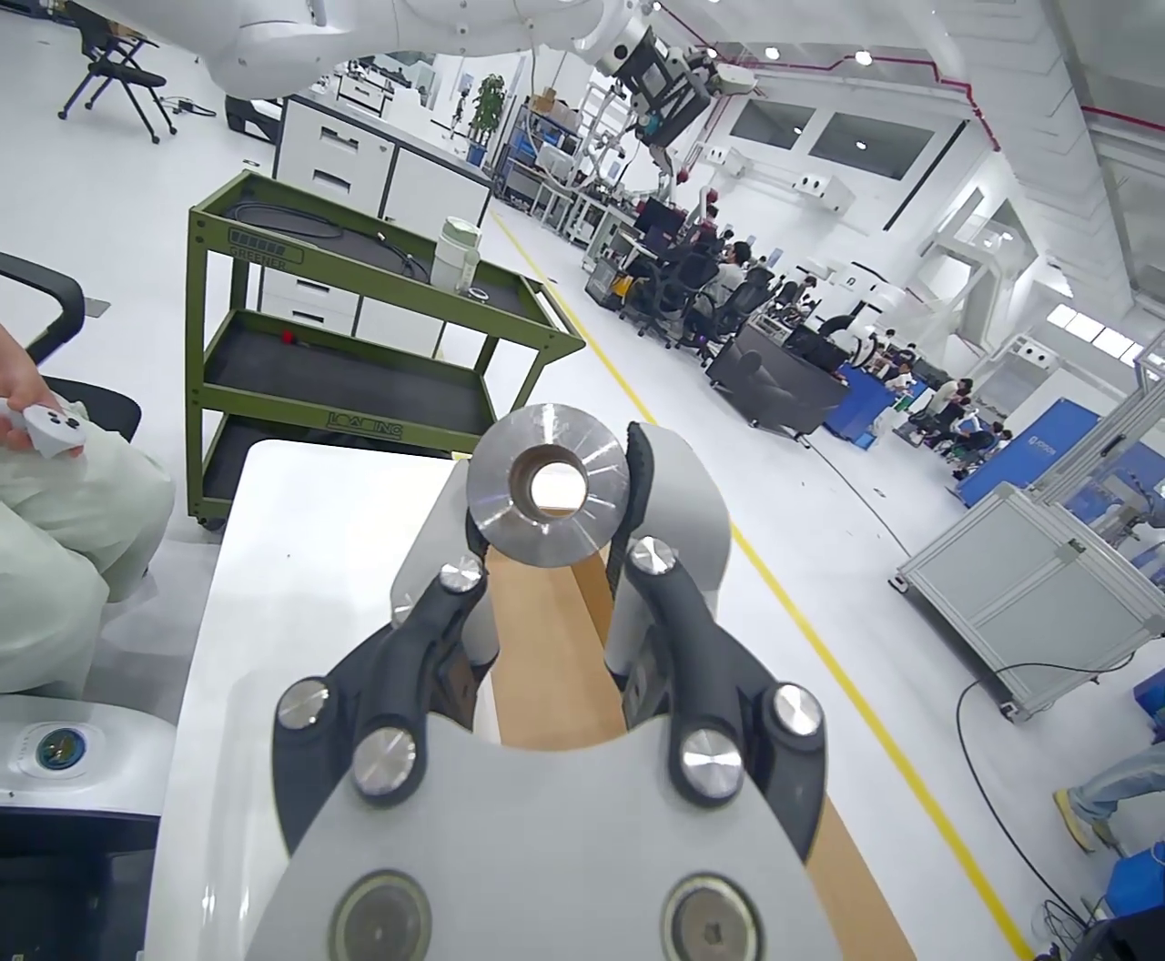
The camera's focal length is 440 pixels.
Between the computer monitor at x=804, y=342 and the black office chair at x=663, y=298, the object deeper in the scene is the black office chair.
